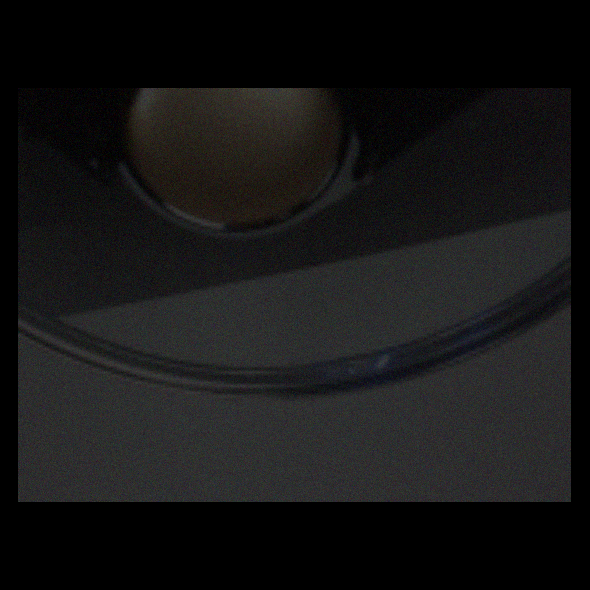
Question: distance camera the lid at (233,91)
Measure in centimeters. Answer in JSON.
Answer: {"estimate_cm": 10.0}

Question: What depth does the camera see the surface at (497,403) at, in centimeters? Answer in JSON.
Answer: {"estimate_cm": 74.1}

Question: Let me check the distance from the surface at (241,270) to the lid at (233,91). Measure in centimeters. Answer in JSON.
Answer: {"estimate_cm": 77.6}

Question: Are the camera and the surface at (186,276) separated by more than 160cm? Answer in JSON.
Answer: {"estimate": false}

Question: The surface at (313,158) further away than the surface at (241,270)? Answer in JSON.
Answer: {"estimate": false}

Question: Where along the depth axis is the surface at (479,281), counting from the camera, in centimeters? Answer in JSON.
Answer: {"estimate_cm": 83.1}

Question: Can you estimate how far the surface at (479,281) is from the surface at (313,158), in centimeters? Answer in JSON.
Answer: {"estimate_cm": 75.6}

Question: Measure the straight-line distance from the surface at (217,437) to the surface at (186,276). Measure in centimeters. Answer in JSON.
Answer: {"estimate_cm": 21.7}

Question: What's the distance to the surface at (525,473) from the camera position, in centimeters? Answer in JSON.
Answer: {"estimate_cm": 70.6}

